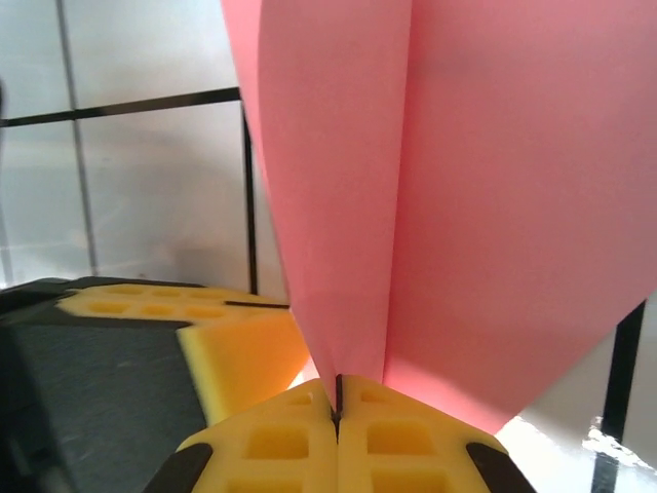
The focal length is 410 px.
**Question:** Which vertical adjustment, up or down in the camera picture, aims the jaws straight at the folded paper @ (431, 185)?
**Answer:** up

**Question:** Along the line the hand is pointing, how far ahead of the fingertips does the folded paper @ (431, 185) lie? Use inches. Leave out the unit.
**Answer:** 1.0

**Question:** Would you say the folded paper @ (431, 185) is left or right of the gripper?
**Answer:** right

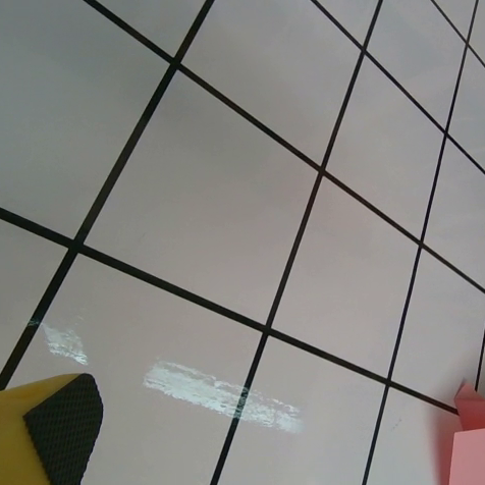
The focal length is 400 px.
**Question:** Which vertical adjustment, up or down in the camera picture, aims the jaws straight at the paper plane @ (469, 453)?
**Answer:** down

**Question:** Along the line the hand is pointing, how far ahead of the fingertips does the paper plane @ (469, 453) lie? Use inches. Leave out the unit.
**Answer:** 4.6

**Question:** Would you say the paper plane @ (469, 453) is left or right of the gripper?
**Answer:** right

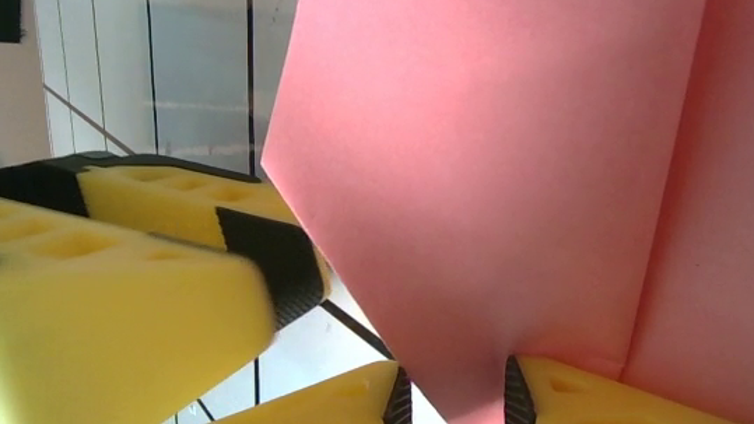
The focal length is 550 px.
**Question:** Which vertical adjustment, up or down in the camera picture, aims the jaws straight at the paper @ (532, 94)?
**Answer:** up

**Question:** Along the line the hand is pointing, how far ahead of the fingertips does the paper @ (532, 94) lie? Use inches. Leave out the unit.
**Answer:** 0.3

